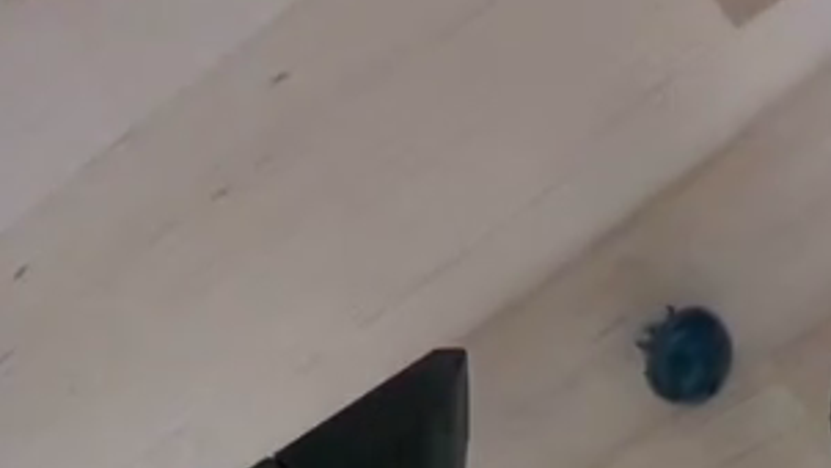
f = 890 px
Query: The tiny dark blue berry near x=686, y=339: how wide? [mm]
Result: 13 millimetres
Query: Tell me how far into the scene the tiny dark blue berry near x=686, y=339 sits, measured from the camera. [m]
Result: 0.14 metres
